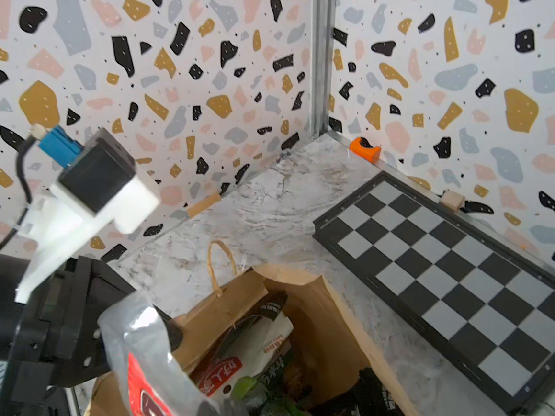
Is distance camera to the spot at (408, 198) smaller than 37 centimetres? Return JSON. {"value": false}
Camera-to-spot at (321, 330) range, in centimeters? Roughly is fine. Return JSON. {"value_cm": 31}
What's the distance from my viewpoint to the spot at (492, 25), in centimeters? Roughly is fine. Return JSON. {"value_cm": 50}
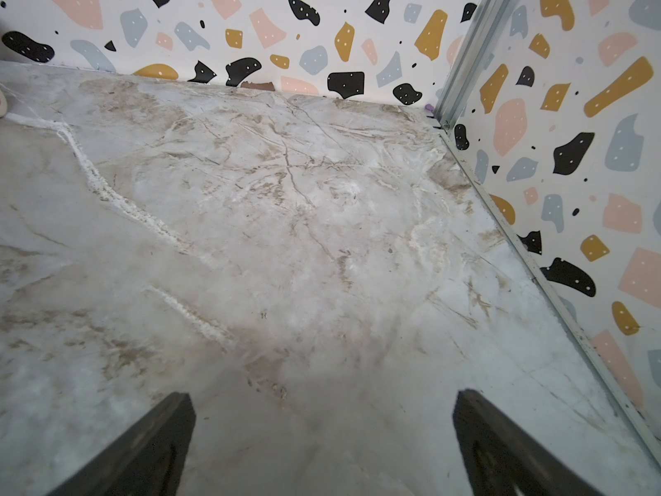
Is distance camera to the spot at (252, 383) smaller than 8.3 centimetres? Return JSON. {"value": false}
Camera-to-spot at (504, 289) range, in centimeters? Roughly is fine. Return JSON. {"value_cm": 23}
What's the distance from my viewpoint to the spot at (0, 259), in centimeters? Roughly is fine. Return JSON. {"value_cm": 17}
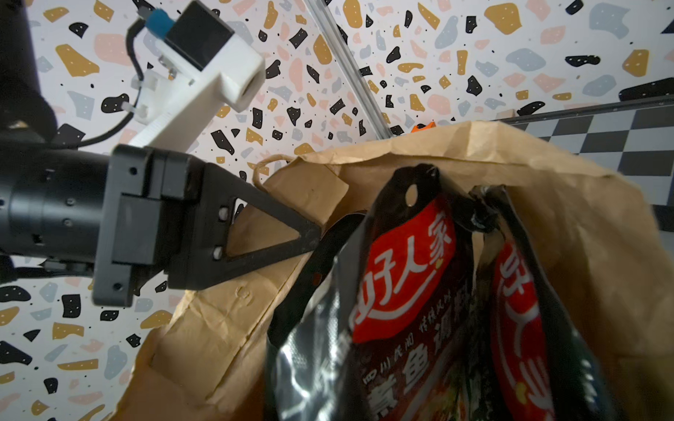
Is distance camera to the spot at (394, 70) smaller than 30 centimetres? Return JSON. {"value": false}
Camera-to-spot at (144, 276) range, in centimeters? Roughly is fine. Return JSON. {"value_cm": 11}
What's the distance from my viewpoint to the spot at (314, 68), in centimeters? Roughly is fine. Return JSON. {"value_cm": 65}
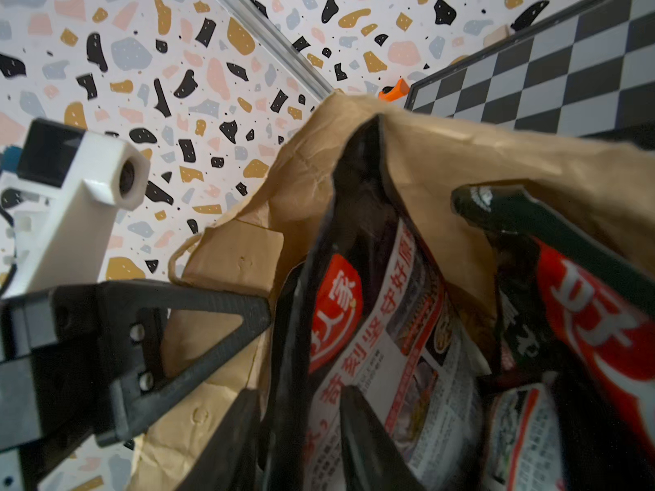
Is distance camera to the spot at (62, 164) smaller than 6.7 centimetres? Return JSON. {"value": false}
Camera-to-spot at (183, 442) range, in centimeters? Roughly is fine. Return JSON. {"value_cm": 13}
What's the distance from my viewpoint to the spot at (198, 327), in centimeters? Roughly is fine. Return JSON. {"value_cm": 14}
